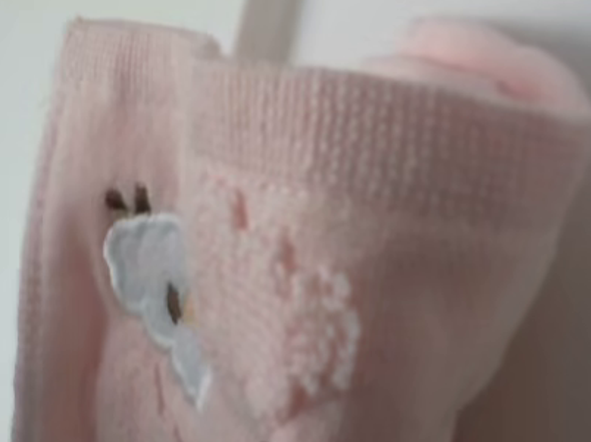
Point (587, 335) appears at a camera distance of 155 millimeters.
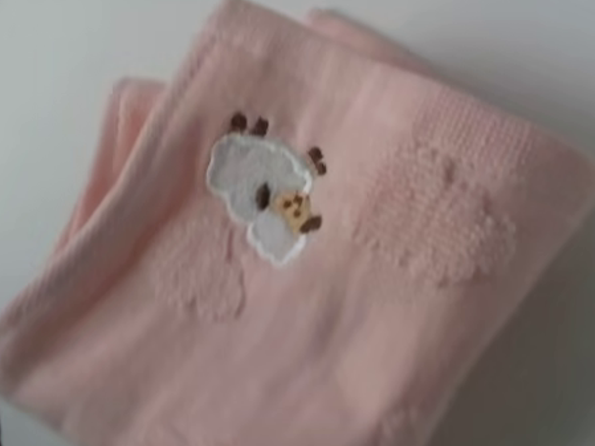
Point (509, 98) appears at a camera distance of 199 millimeters.
